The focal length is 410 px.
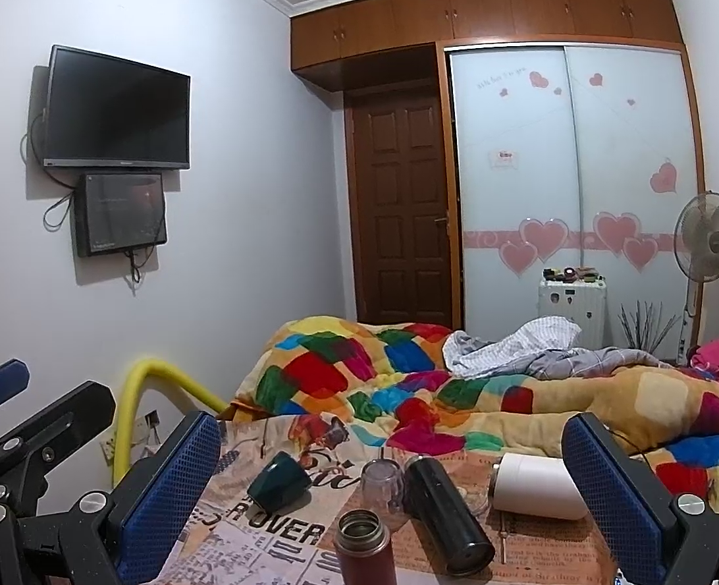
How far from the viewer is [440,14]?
2.09 m

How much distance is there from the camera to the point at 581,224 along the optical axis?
6.766 ft

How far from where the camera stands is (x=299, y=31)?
2.46m

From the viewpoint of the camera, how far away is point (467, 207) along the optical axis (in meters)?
2.33

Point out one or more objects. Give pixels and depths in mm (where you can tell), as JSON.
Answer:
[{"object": "black flask", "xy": [450, 516], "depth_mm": 439}, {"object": "white tumbler", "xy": [538, 487], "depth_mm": 447}, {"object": "clear cup", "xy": [382, 483]}, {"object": "red-brown flask", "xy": [365, 556], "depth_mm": 345}, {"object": "dark green cup", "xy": [278, 481], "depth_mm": 557}, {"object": "newspaper-print cloth", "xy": [282, 559], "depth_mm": 458}]

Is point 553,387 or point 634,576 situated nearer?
point 634,576

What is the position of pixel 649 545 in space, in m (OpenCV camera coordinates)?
(0.061, 0.054, 0.058)

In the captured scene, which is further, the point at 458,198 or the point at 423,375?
the point at 458,198

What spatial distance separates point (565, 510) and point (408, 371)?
853 mm

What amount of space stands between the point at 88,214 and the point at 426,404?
4.157 ft

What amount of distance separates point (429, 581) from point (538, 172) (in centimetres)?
222.1

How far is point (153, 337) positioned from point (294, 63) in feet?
6.81

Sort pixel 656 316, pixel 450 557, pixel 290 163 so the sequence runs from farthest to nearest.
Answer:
pixel 290 163, pixel 656 316, pixel 450 557

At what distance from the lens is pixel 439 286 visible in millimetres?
3092

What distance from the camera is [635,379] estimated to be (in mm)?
729

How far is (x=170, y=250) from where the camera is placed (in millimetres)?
1663

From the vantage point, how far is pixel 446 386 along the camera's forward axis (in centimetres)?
108.3

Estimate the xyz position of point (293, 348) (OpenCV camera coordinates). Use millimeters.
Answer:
(-193, 164, 1181)
